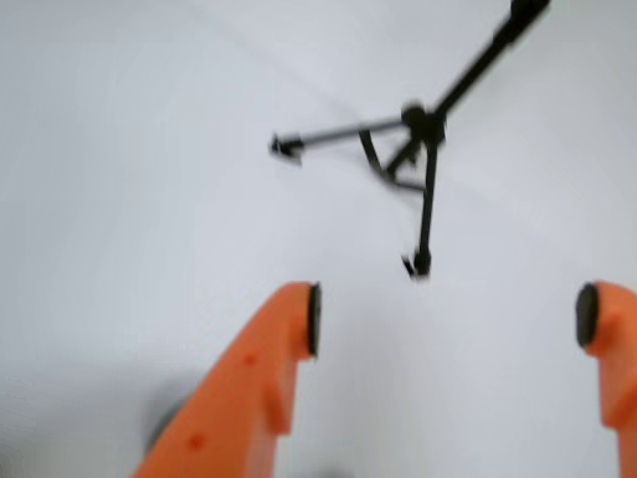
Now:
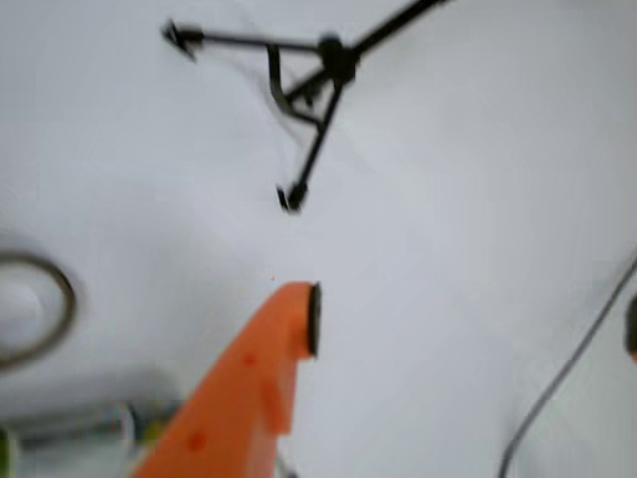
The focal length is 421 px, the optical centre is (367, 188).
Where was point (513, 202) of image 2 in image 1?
out of view
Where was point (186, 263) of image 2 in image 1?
[334, 359]
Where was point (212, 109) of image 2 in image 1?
[329, 204]
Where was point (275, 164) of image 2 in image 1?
[395, 235]
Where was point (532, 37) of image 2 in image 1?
[632, 31]
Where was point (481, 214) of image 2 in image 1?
[633, 227]
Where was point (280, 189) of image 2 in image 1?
[405, 258]
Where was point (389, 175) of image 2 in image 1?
[513, 209]
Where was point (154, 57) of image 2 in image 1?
[274, 176]
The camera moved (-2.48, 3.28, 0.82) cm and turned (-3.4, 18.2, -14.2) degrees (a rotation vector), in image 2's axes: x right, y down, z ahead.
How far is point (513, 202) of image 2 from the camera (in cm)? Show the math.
In image 1: out of view, so can't triangulate
Estimated depth ≈ 52.3 cm
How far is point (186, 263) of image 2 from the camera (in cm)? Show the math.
In image 1: (334, 359)
Lens distortion: small
Without the rotation = (334, 359) rotated by (3.4, -18.2, 14.2) degrees = (152, 314)
Shift in y = 314 - 263 = 51 px
Pixels from centre = 314 - 188 = 126 px
Depth = (focal length · move down - pixels from centre · move ahead) / shift = (421 · 3.28 - 126 · 0.82) / 51 = (1380.88 - 103.32) / 51 = 1277.56 / 51 = 25.1 cm
